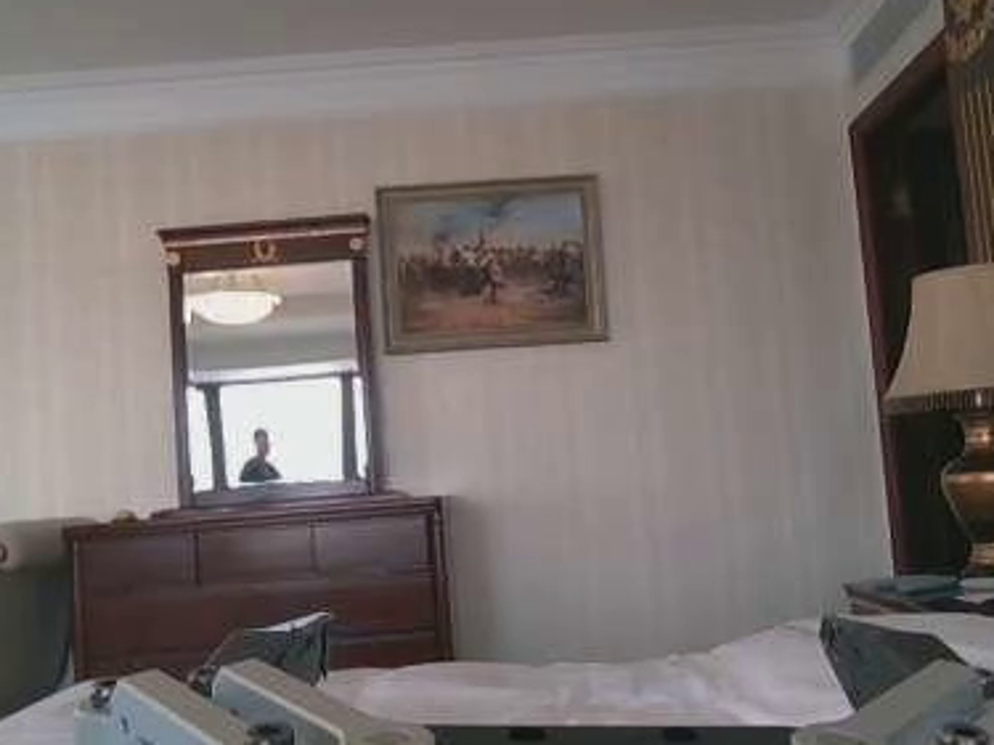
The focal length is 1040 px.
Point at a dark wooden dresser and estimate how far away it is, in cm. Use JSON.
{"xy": [165, 581], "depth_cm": 308.2}
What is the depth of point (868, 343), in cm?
367.1
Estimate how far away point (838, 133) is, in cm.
374.0
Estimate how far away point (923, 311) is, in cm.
240.3
